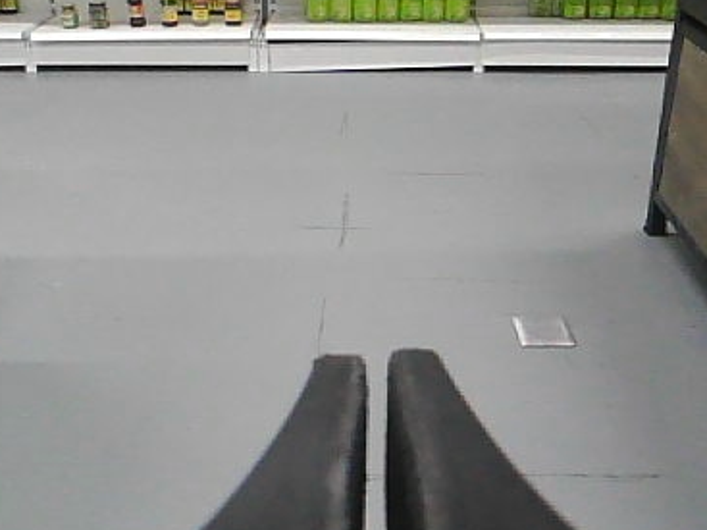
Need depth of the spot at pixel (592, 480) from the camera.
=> I'd say 1.595 metres.
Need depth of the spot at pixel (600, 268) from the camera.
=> I'd say 2.285 metres.
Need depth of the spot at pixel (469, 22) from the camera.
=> I'd say 3.975 metres.
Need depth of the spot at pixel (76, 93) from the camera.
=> I'd say 3.645 metres.
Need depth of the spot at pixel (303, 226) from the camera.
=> I'd say 2.513 metres.
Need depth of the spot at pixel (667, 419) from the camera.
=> I'd say 1.746 metres.
